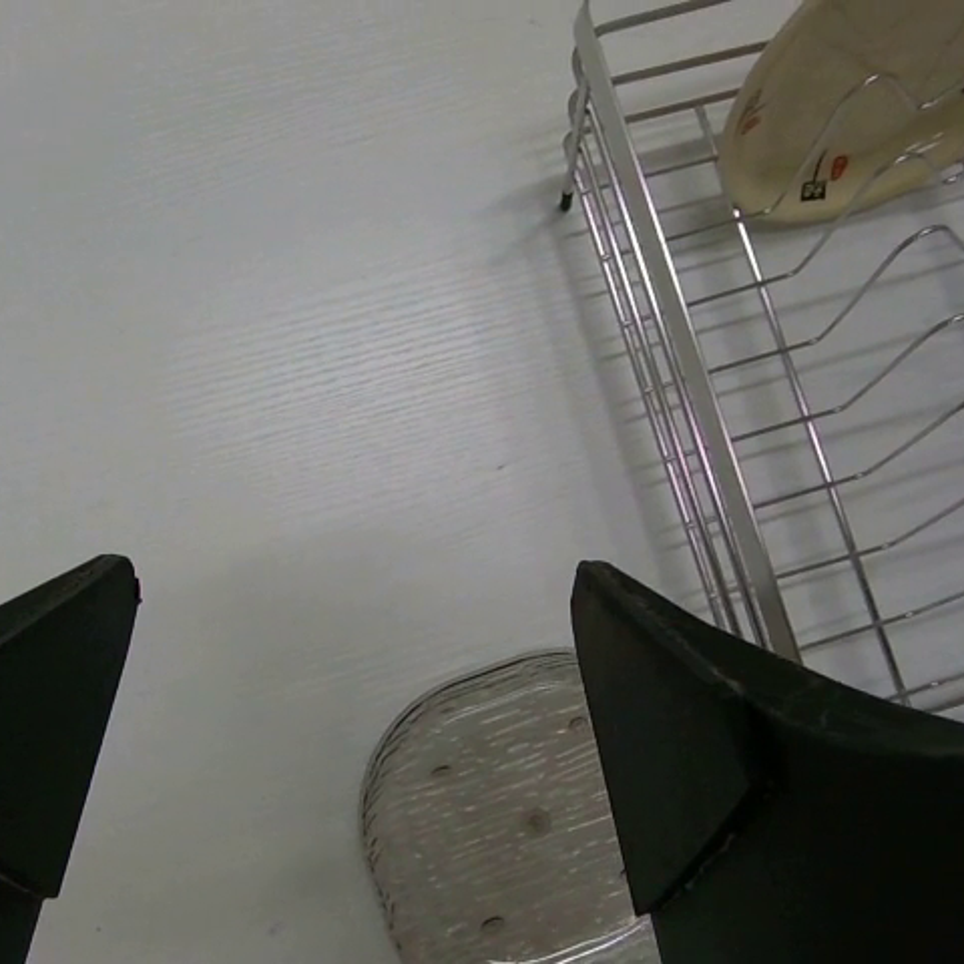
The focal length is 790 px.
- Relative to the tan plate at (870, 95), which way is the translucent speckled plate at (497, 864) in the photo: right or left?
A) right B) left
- B) left
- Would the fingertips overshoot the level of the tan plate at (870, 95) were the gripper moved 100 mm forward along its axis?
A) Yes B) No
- B) No
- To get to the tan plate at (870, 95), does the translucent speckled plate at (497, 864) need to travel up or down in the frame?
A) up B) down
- A) up
